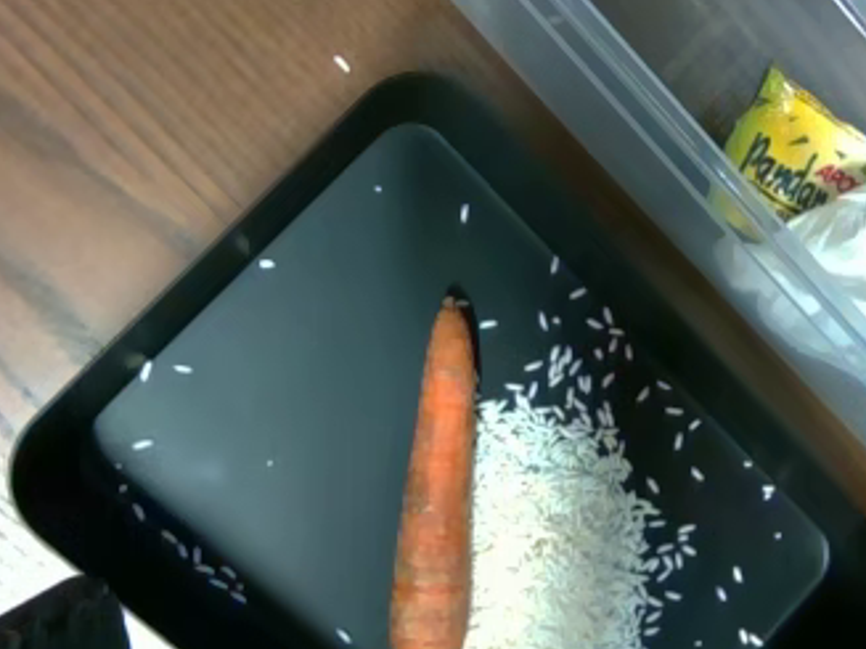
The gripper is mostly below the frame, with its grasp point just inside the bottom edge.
In gripper-forward terms, how far away is the black tray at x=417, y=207 from the tips?
a) 454 millimeters
b) 316 millimeters
c) 220 millimeters
c)
How far should the hand move laterally to line up with the black tray?
a) 33 millimeters left
b) 33 millimeters right
a)
